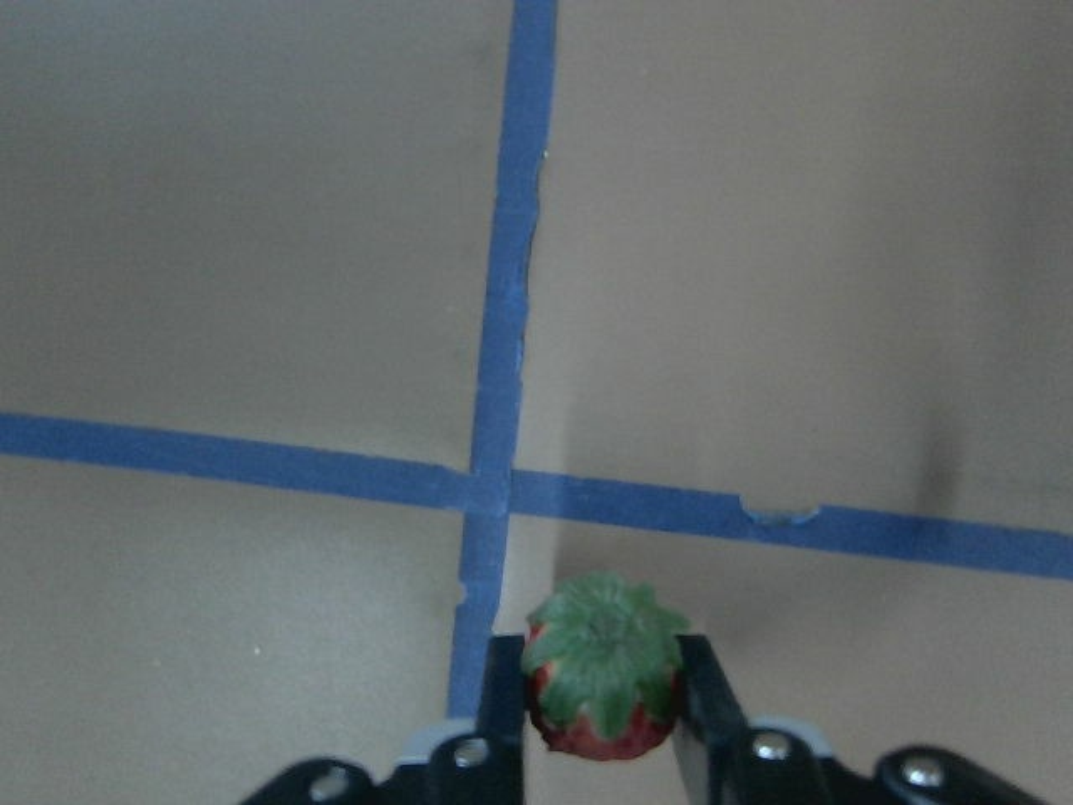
Verify: width of the strawberry > 4.7 centimetres? True or false?
=> False.
What's the z-distance of the strawberry from the camera?
=> 13.9 centimetres.
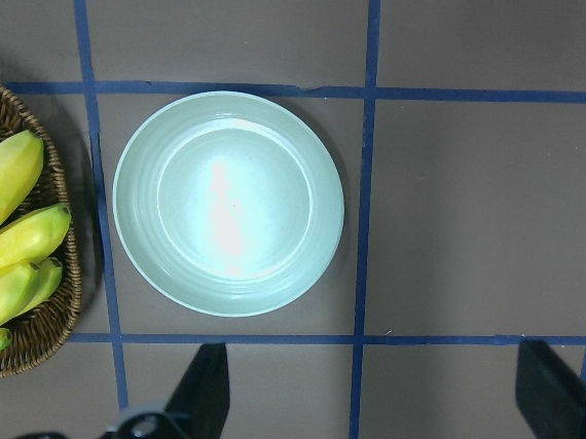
Verify: width of the plate > 30 centimetres? True or false?
=> False.
What's the z-distance of the plate from the camera?
=> 42.6 centimetres.
